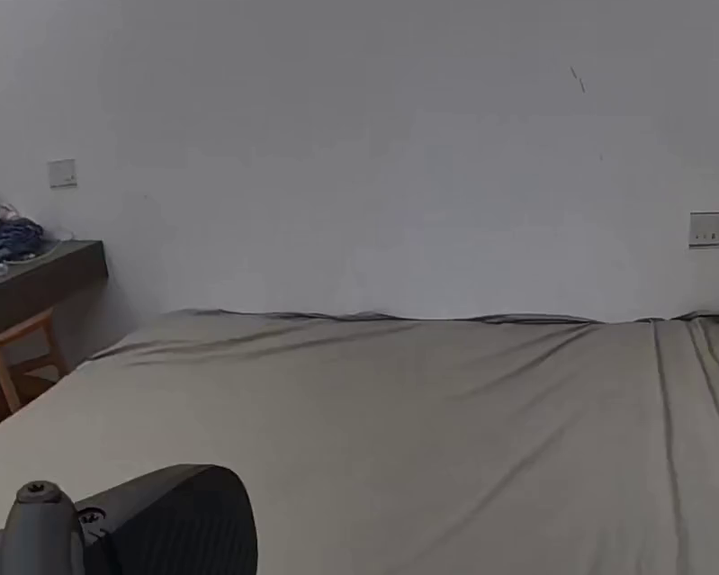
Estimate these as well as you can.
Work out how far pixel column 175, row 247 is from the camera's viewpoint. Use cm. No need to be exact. 168 centimeters or so.
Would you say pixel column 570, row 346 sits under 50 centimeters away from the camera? No
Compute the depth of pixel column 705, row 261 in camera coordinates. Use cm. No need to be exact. Its depth is about 114 centimeters.
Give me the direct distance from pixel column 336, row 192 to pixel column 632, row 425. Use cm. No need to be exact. Close to 97 centimeters.
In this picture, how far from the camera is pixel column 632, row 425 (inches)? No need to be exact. I'd say 33 inches.
